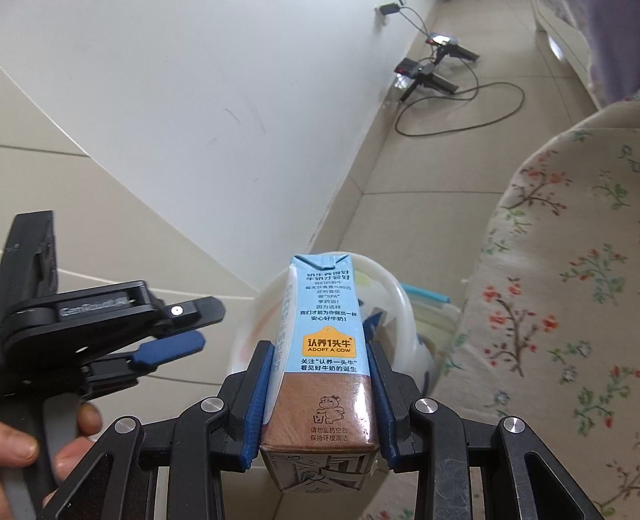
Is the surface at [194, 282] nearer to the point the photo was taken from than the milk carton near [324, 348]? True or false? False
